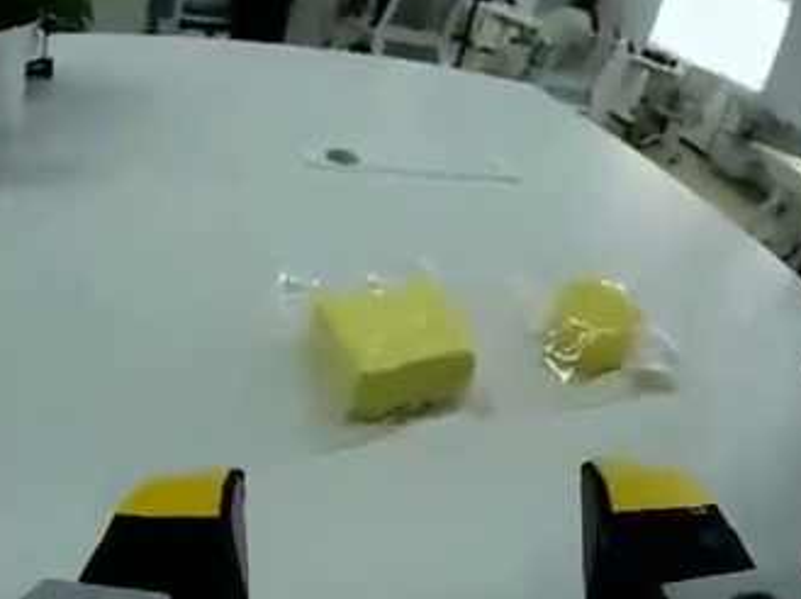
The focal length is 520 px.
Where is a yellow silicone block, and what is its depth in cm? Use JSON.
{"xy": [393, 351], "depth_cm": 30.2}
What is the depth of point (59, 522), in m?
0.179
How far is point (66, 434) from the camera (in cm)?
22.3
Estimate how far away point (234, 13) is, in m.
2.681
